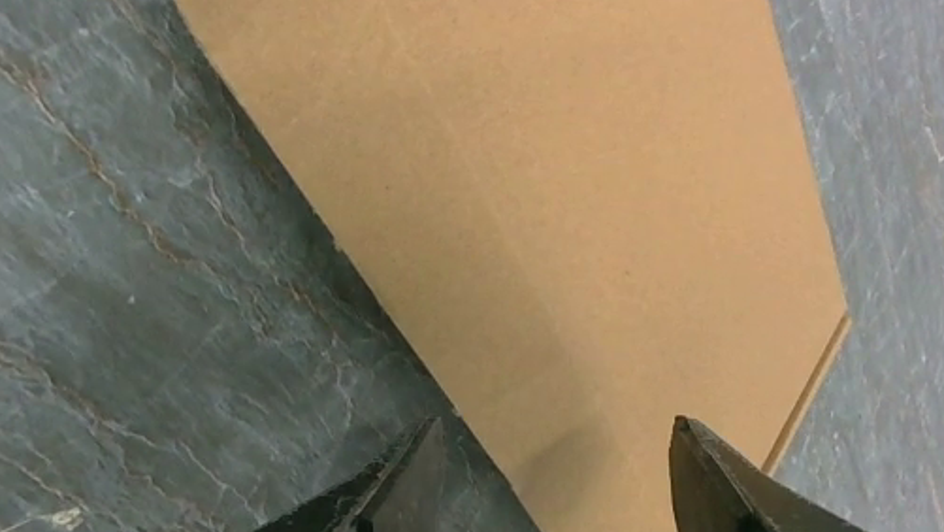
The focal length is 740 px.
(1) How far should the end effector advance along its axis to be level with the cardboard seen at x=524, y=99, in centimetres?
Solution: 5.6 cm.
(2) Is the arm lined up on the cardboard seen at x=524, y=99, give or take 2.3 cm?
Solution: No.
